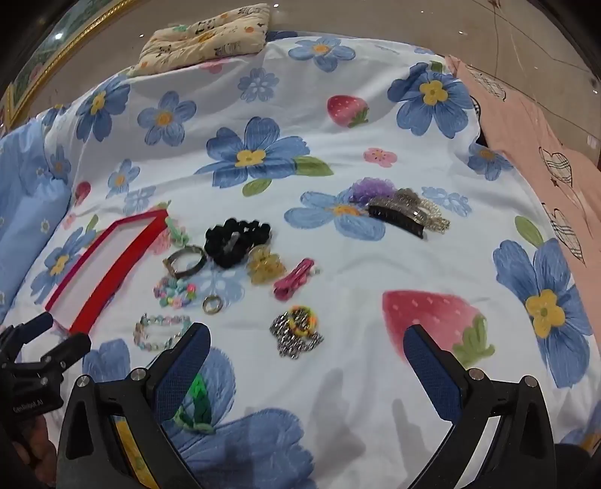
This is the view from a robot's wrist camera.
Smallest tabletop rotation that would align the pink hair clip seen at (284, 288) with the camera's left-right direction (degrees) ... 49 deg
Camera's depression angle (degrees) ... 36 deg
